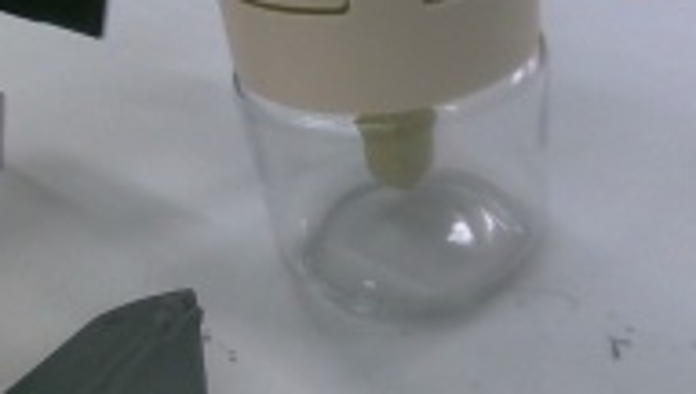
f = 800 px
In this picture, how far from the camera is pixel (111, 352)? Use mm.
I'd say 82 millimeters.
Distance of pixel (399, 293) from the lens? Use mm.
Depth: 232 millimeters.
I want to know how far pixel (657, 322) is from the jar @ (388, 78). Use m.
0.103 meters or so.
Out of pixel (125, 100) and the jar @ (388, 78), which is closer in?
The jar @ (388, 78), by the look of it.
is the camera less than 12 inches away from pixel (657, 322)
Yes
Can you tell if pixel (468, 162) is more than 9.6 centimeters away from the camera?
Yes
